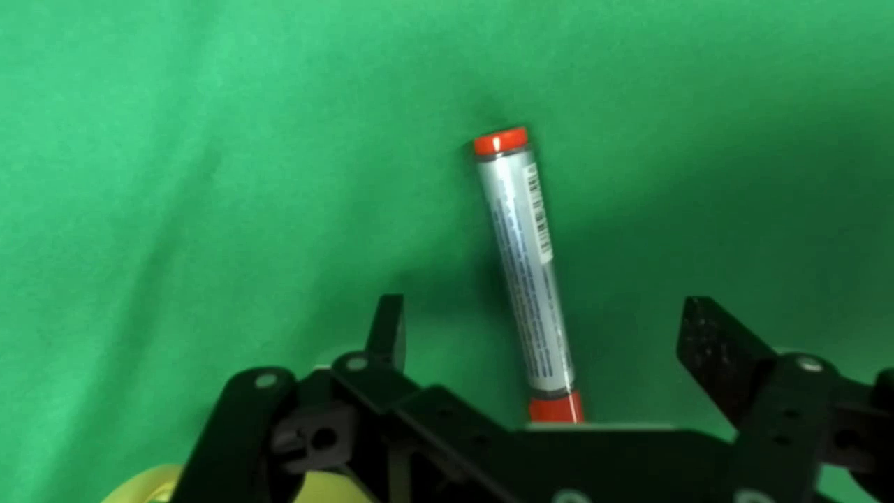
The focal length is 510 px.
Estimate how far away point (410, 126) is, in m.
0.165
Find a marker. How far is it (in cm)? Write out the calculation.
Pixel: (527, 272)
Edges: (506, 283), (554, 274)
Span in the image = sqrt((554 - 506)^2 + (283 - 274)^2) = 49 px
True span ≈ 1.6 cm
Depth = focal length * true span / span in the image = 510 * 1.6 / 49 = 16.7 cm
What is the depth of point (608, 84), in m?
0.169
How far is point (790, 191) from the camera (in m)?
0.185
